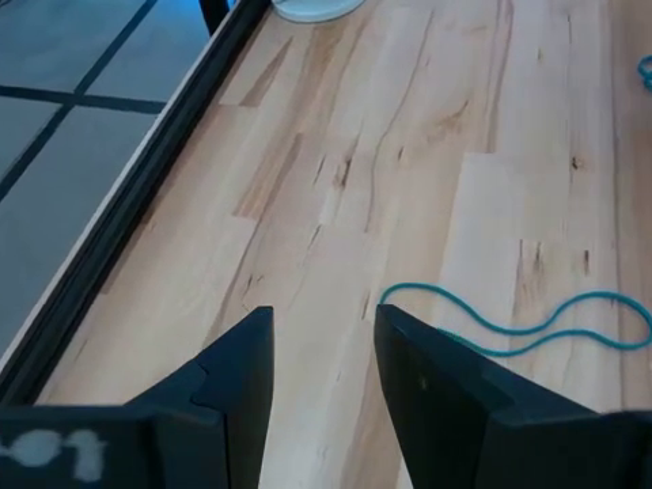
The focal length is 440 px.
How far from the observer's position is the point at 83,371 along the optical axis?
27.3cm

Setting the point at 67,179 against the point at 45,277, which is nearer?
the point at 45,277

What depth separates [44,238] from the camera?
4.659 feet

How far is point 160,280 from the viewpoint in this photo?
30.5 cm

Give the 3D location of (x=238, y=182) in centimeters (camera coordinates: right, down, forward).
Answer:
(-7.0, -4.9, 34.5)

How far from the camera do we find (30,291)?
130.7 cm

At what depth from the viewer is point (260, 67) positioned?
423mm

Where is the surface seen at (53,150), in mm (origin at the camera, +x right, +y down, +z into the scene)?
(-1089, -378, 1665)

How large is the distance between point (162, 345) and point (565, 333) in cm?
24.1

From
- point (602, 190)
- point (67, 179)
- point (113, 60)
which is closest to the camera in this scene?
point (602, 190)

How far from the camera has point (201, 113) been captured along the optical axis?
39.3 cm

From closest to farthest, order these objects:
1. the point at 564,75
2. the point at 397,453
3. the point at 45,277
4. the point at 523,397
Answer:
the point at 523,397 < the point at 397,453 < the point at 564,75 < the point at 45,277

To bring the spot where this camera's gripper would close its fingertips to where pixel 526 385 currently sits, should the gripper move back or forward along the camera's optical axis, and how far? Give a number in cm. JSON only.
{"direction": "back", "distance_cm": 4.0}

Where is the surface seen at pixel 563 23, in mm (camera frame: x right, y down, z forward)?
(205, -192, 401)

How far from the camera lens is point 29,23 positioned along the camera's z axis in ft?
7.462

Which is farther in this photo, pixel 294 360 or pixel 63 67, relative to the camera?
pixel 63 67

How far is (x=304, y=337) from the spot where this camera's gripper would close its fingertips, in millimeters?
165

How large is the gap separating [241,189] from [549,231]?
0.712ft

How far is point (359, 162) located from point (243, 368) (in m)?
0.286

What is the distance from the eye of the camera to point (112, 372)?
271 mm

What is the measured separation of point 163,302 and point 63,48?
7.826 feet

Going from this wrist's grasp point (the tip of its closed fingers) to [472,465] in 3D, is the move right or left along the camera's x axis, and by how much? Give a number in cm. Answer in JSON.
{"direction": "right", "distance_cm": 2.1}

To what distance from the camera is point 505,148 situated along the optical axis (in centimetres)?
33.2

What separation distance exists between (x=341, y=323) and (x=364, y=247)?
0.057 metres

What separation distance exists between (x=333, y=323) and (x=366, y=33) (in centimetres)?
30.0

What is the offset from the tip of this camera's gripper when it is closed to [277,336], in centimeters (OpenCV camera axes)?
(-3.1, 3.7, 16.3)
